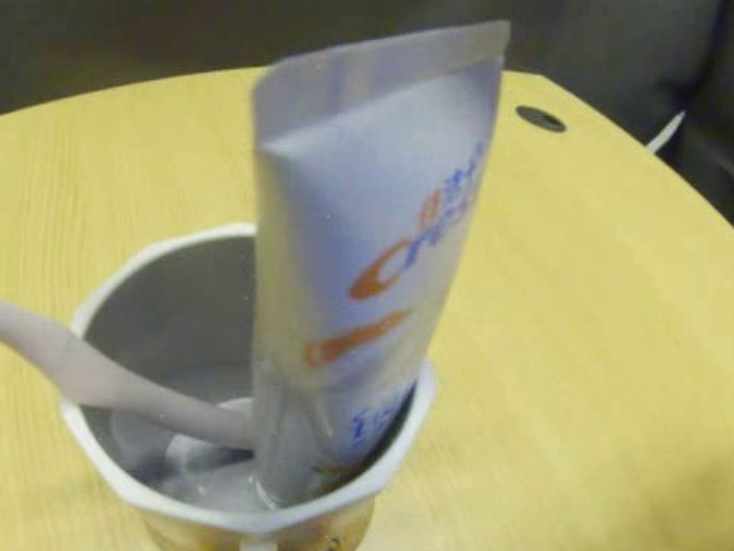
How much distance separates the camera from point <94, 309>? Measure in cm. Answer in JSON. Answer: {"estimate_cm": 11.2}
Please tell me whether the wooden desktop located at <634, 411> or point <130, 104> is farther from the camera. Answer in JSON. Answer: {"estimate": "point <130, 104>"}
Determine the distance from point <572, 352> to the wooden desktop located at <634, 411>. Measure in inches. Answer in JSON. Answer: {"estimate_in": 2.1}
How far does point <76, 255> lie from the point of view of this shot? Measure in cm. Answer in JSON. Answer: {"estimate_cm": 25.0}
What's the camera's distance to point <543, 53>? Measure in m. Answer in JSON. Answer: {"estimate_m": 0.575}
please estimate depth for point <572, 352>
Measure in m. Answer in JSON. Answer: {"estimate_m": 0.266}
